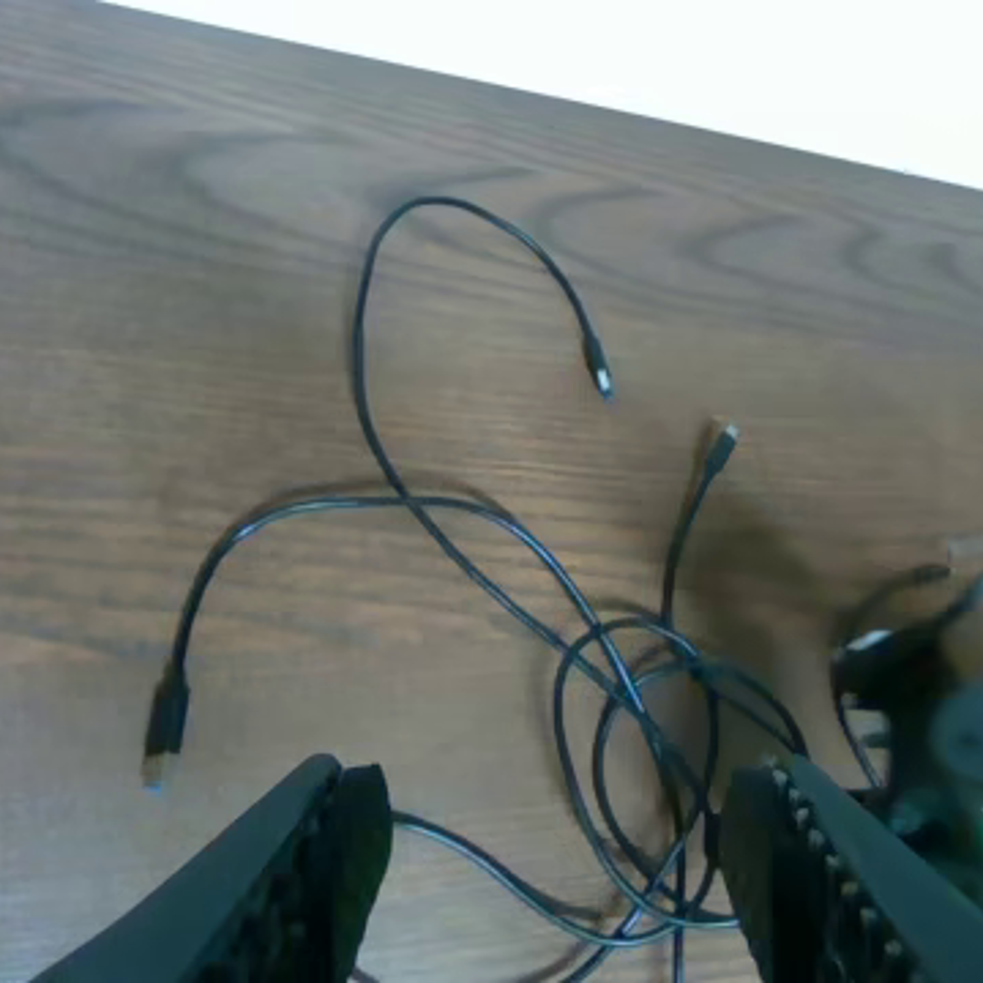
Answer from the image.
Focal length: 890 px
**Question:** Distance from the end of the fingers to the small plug at pixel (167,714), please. Use meters. Just the number.
**Answer:** 0.314

